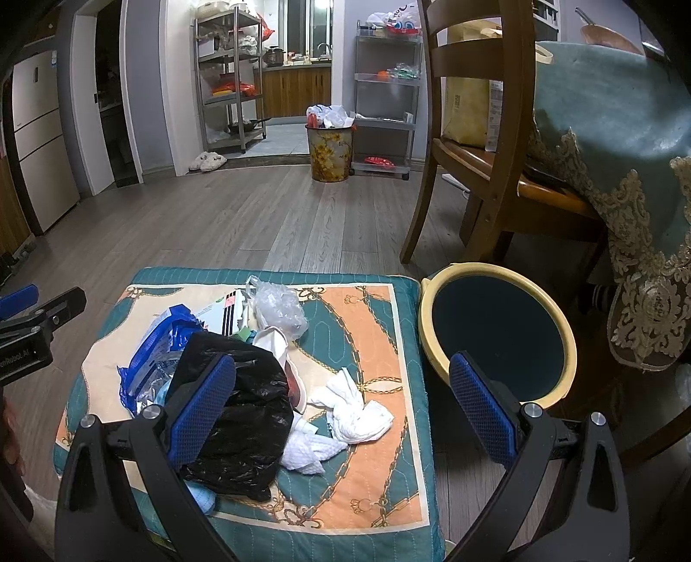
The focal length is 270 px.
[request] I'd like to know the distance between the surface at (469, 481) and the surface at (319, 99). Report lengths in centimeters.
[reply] 343.2
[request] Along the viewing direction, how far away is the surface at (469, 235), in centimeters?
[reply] 86.5
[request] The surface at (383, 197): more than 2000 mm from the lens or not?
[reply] nope
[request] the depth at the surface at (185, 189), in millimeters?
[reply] 1321
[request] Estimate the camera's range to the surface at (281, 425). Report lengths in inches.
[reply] 7.7
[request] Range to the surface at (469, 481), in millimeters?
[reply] 352
